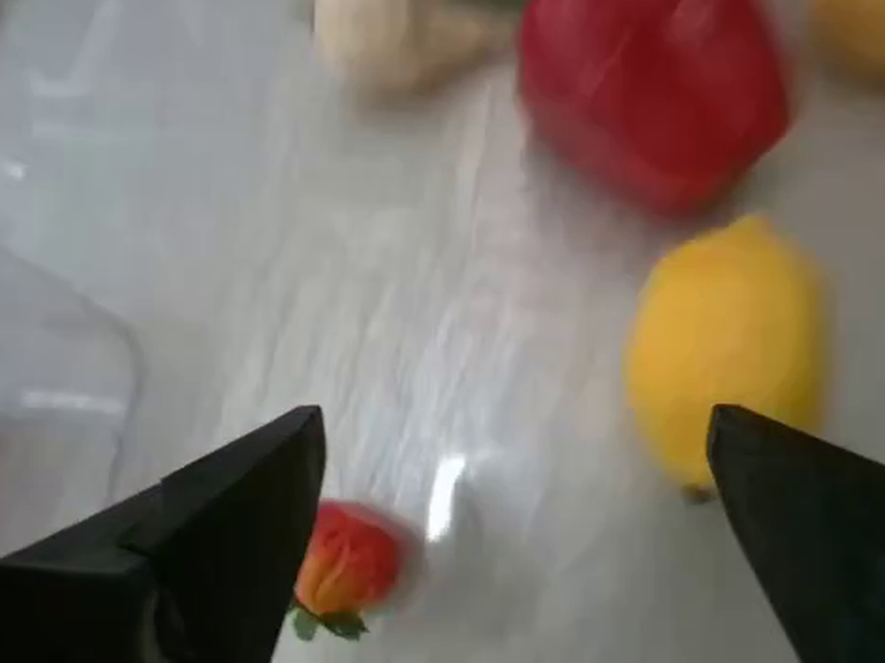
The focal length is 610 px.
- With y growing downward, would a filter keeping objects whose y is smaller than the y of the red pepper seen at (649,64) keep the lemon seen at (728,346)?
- No
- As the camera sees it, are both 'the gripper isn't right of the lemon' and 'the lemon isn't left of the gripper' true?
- Yes
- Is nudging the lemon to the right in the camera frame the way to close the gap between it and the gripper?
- No
